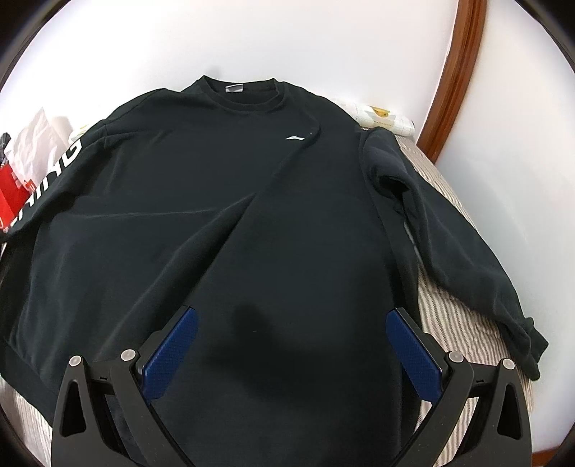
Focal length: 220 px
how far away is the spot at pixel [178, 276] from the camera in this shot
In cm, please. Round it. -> ~15 cm.
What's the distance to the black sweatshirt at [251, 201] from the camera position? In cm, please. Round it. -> ~21 cm.
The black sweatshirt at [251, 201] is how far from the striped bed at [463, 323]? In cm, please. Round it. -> ~27 cm.
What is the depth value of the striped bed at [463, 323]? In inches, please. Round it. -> ~7 in.
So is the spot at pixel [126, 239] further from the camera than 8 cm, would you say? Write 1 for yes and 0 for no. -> 1
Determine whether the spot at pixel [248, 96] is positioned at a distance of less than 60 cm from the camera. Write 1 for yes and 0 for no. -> 1
